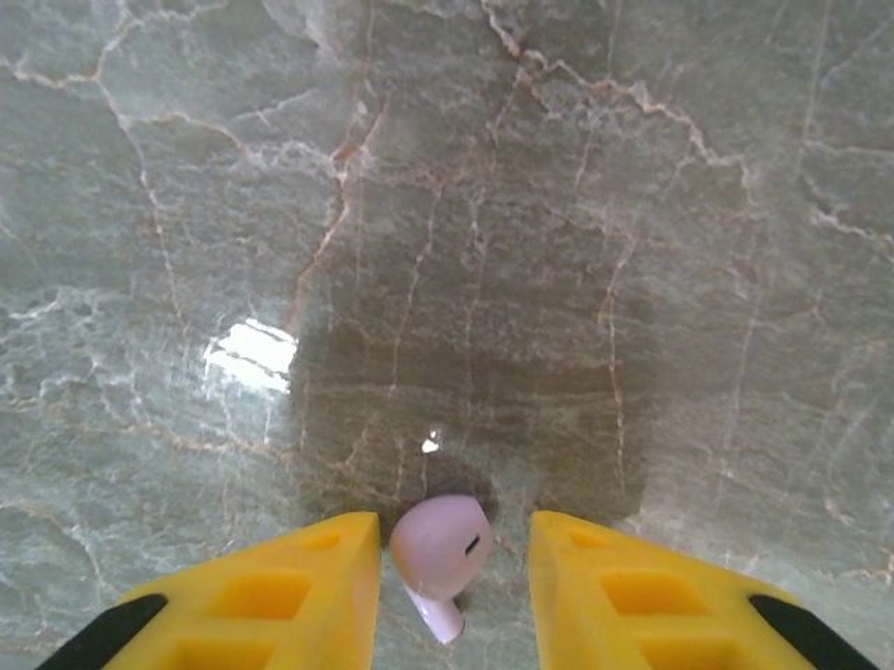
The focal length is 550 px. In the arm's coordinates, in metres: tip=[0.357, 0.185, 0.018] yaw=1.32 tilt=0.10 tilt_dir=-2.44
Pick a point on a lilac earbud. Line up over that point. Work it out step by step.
Lilac earbud: pixel (442, 540)
Where the gripper would land: (454, 535)
Offset right in the image ≈ -0.002 m
Offset up in the image ≈ 0.007 m
Image right, in the arm's axes = (cos(yaw), sin(yaw)) = (cos(1.32), sin(1.32)) = (0.248, 0.969)
Image up, in the arm's axes = (-sin(yaw), cos(yaw)) = (-0.969, 0.248)
Move = offset right × image right + offset up × image up = -0.002 × (0.248, 0.969) + 0.007 × (-0.969, 0.248) = (-0.007, 0.000) m
Target = tip + move = (0.357, 0.185) + (-0.007, 0.000) = (0.350, 0.185) m
Distance to move = √((-0.007)² + 0.000²) = 0.007 m
Lined up already (within 0.02 m)? 0.007 < 0.02, so yes
